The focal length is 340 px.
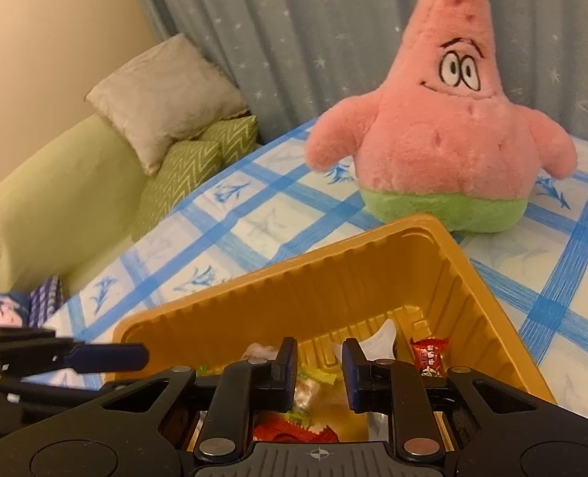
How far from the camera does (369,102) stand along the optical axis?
0.861 ft

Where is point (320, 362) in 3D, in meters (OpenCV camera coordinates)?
(0.020, 0.094, 0.254)

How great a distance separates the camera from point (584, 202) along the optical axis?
28.0 centimetres

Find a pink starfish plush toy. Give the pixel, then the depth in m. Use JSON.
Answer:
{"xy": [445, 137], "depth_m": 0.224}

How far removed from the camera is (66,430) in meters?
0.052

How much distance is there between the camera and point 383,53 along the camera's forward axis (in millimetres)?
613

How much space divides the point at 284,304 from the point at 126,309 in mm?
229

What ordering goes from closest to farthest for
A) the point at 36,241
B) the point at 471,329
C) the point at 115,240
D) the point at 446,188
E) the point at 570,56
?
the point at 471,329, the point at 446,188, the point at 570,56, the point at 36,241, the point at 115,240

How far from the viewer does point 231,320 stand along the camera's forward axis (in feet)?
0.846

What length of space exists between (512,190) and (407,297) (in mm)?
122

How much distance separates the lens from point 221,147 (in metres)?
0.892

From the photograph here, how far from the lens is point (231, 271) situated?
1.210ft

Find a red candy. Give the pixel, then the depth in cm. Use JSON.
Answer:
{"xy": [429, 354], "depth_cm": 20.6}

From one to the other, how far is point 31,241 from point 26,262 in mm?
78

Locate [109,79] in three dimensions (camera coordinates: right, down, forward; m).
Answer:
(-0.648, -0.559, 0.999)

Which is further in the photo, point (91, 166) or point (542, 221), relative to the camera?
point (91, 166)

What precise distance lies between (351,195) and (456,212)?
0.541ft

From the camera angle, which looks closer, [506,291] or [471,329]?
[471,329]

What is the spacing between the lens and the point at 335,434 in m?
0.189

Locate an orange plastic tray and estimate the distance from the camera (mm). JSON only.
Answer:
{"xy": [357, 276], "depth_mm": 249}

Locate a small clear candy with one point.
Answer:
[308,385]
